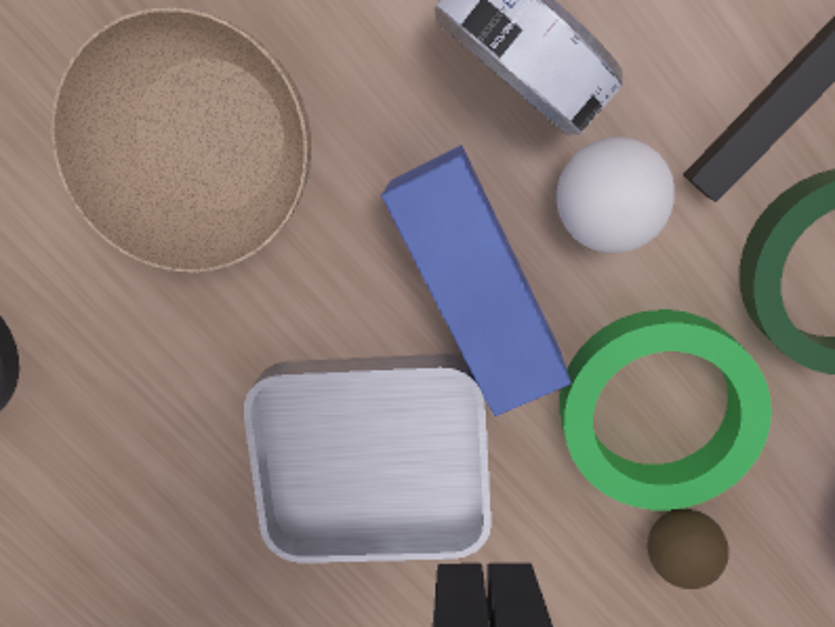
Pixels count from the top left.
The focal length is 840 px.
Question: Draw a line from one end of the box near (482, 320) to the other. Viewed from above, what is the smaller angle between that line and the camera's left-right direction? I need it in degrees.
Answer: 63°

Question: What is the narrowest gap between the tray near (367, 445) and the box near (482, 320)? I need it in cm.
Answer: 0.5 cm

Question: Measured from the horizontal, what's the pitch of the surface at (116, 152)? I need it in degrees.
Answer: 52°

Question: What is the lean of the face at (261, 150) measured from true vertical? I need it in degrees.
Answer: 90°

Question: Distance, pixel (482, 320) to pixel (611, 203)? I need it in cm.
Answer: 8.0 cm

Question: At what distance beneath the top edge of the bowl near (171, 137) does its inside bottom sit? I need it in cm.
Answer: 4.8 cm

